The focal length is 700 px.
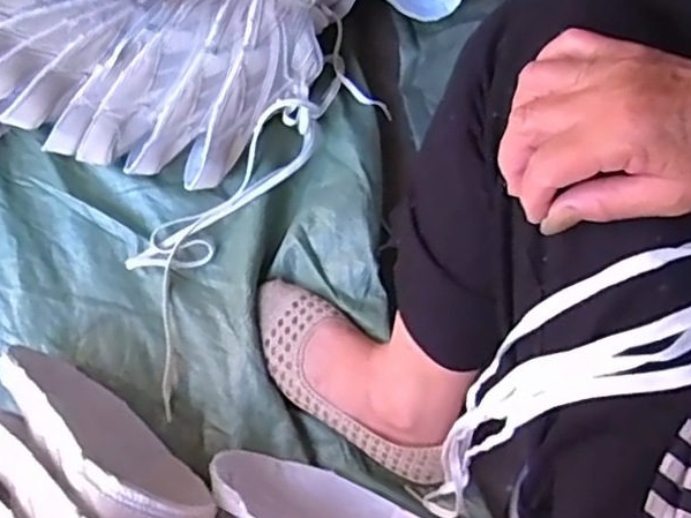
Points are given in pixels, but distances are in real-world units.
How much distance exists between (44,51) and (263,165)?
10.39 inches

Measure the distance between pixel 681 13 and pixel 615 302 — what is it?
230 mm

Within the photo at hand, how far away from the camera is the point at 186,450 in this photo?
0.688m

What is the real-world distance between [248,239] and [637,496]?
0.487 m

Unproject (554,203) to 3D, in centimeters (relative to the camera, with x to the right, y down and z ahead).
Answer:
(10.4, -3.0, 36.2)

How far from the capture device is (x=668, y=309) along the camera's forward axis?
35.6 cm

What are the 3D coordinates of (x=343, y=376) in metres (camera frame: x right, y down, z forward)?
(-0.005, 0.104, 0.672)

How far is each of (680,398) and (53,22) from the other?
587mm

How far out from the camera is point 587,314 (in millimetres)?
362

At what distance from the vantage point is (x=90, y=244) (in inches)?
29.15

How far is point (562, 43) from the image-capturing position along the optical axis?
36.3 centimetres

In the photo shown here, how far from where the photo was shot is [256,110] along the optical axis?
738 millimetres

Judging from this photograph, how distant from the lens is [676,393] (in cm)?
34.7

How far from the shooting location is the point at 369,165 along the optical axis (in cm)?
77.3

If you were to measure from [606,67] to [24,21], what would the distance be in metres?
0.522

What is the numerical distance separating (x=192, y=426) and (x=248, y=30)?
399mm

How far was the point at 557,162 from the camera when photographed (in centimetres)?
33.9

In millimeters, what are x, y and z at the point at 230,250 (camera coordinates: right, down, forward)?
(-125, -12, 749)
